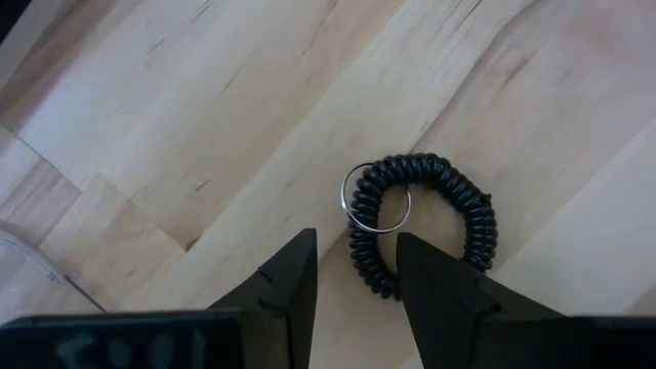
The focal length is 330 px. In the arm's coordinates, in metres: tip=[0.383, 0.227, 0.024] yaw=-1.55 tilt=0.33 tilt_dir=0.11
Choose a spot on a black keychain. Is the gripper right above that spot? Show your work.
Black keychain: at (421, 221)
Where the gripper would land: (359, 237)
Error right in the picture ≈ 0.024 m
Error up in the picture ≈ 0.004 m
Picture right, in the arm's axes = (cos(yaw), sin(yaw)) = (cos(-1.55), sin(-1.55)) = (0.021, -1.000)
Picture up, in the arm's axes = (-sin(yaw), cos(yaw)) = (1.000, 0.021)
Move = error right × picture right + error up × picture up = 0.024 × (0.021, -1.000) + 0.004 × (1.000, 0.021) = (0.005, -0.024) m
New position = tip + move = (0.383, 0.227) + (0.005, -0.024) = (0.388, 0.203) m
Distance to move = √(0.005² + (-0.024)²) = 0.025 m
Lined up (within 0.02 m)? 0.025 ≥ 0.02, so no
